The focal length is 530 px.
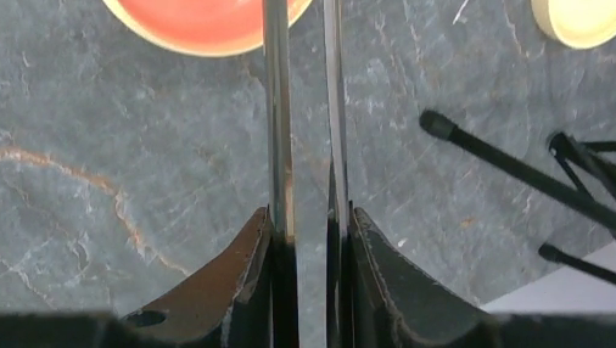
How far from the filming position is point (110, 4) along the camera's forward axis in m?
0.23

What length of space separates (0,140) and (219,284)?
0.25 metres

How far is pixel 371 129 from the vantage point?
0.39 meters

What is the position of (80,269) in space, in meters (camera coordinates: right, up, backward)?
(-0.151, -0.063, -0.354)

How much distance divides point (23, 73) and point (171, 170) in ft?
0.34

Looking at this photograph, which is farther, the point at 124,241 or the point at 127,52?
the point at 124,241

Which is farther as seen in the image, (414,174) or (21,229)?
(414,174)

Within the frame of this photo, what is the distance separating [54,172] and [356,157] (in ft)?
0.68

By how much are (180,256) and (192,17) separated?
0.589ft

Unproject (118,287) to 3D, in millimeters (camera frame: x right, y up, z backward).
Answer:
(-133, -80, -375)

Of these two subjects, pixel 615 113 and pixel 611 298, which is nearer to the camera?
pixel 615 113

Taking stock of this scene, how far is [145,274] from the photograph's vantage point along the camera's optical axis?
0.38m

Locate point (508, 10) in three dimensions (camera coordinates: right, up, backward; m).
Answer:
(0.150, 0.123, -0.387)

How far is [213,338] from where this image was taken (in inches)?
2.50

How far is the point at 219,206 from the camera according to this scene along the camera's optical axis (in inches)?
14.72

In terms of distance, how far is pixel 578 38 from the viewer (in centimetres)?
41.0

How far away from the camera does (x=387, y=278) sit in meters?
0.09

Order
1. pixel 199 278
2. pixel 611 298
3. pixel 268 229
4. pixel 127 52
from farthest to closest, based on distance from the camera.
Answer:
pixel 611 298, pixel 127 52, pixel 268 229, pixel 199 278

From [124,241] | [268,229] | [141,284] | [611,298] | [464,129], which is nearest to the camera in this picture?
[268,229]

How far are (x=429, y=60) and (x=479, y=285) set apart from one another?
29.2 centimetres

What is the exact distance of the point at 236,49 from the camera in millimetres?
266

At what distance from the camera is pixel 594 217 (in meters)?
0.34

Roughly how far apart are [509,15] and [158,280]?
0.33m
